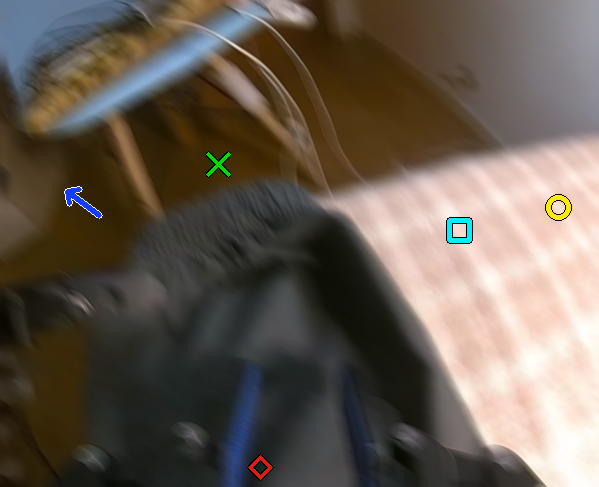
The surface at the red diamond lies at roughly 0.115 m from the camera.
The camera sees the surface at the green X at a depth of 0.879 m.
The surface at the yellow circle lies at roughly 0.161 m from the camera.
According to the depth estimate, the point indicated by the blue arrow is 1.055 m from the camera.
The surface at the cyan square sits 0.166 m from the camera.
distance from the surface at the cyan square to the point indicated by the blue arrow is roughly 1.339 m
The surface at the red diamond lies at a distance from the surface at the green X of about 0.850 m.
